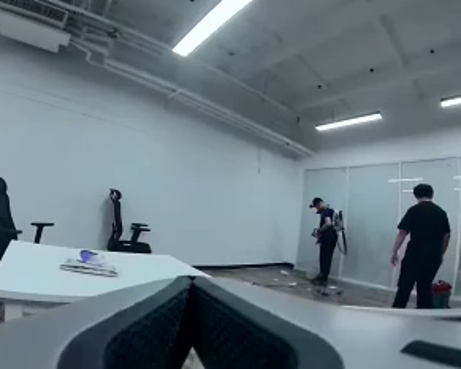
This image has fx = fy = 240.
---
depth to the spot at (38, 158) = 8.1 feet
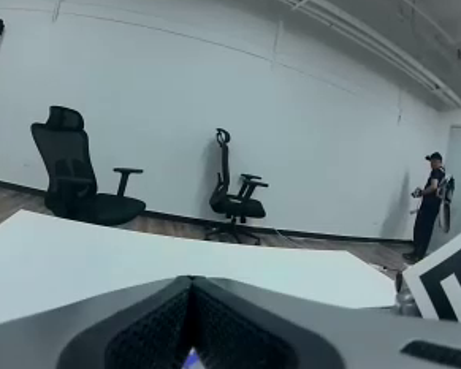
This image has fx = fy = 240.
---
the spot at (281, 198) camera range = 10.0 feet
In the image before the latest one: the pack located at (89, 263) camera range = 2.6 feet
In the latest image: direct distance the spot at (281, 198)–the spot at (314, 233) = 2.6 feet
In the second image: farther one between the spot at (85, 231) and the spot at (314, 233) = the spot at (314, 233)
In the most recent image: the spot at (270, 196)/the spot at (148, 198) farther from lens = the spot at (270, 196)
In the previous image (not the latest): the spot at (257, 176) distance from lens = 16.4 feet
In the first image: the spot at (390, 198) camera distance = 14.1 feet
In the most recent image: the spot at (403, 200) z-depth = 12.5 feet
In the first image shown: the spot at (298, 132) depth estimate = 18.8 feet
